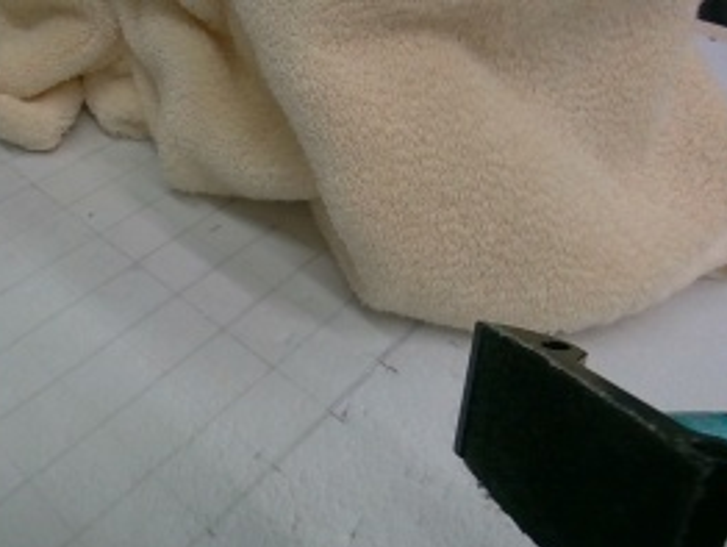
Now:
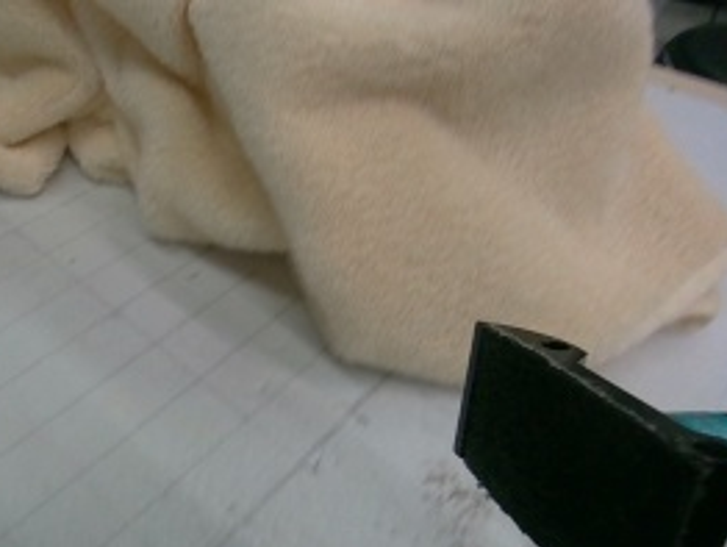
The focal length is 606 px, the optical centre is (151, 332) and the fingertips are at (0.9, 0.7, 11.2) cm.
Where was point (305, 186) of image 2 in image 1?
[334, 124]
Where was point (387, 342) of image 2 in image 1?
[417, 288]
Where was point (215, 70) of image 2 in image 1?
[239, 7]
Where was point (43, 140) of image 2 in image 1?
[59, 93]
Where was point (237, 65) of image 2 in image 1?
[262, 0]
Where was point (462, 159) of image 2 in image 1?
[498, 95]
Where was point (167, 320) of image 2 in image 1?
[189, 272]
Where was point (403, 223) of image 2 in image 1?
[436, 162]
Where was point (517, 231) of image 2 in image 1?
[555, 172]
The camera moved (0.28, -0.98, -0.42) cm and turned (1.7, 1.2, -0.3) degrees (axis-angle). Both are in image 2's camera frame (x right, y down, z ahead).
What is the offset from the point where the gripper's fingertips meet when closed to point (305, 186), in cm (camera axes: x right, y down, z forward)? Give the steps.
In image 1: (334, 124)
Lens distortion: small
With the camera's turn undone = (334, 124) rotated by (-1.7, -1.2, 0.3) degrees = (320, 146)
Parallax in y = 146 - 186 = -40 px
Pixels from centre = 146 - 332 = -186 px
Depth = (focal length * move down - pixels from centre * move ahead) / parallax = (606 * (-0.98) - (-186) * (-0.42)) / (-40) = (-593.88 - 78.12) / (-40) = -672 / (-40) = 16.8 cm
Right of the camera = (x - centre x) * depth / focal length = (305 - 151) * 16.8 / 606 = 4.3 cm
Down from the camera = (y - centre y) * depth / focal length = (186 - 332) * 16.8 / 606 = -4.0 cm
From the fingertips = (right, down, depth) - fingertips = (4.3, -4.0, 16.8) - (0.9, 0.7, 11.2) = (3.4, -4.7, 5.6) cm
Between the fingers? no
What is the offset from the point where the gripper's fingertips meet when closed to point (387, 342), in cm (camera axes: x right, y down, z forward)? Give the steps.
In image 1: (417, 288)
Lens distortion: small
With the camera's turn undone = (417, 288) rotated by (-1.7, -1.2, 0.3) degrees = (402, 308)
Parallax in y = 308 - 342 = -34 px
Pixels from centre = 308 - 332 = -24 px
Depth = (focal length * move down - pixels from centre * move ahead) / parallax = (606 * (-0.98) - (-24) * (-0.42)) / (-34) = (-593.88 - 10.08) / (-34) = -603.96 / (-34) = 17.8 cm
Right of the camera = (x - centre x) * depth / focal length = (387 - 151) * 17.8 / 606 = 6.9 cm
Down from the camera = (y - centre y) * depth / focal length = (342 - 332) * 17.8 / 606 = 0.3 cm
From the fingertips = (right, down, depth) - fingertips = (6.9, 0.3, 17.8) - (0.9, 0.7, 11.2) = (6.0, -0.4, 6.6) cm
Between the fingers? no
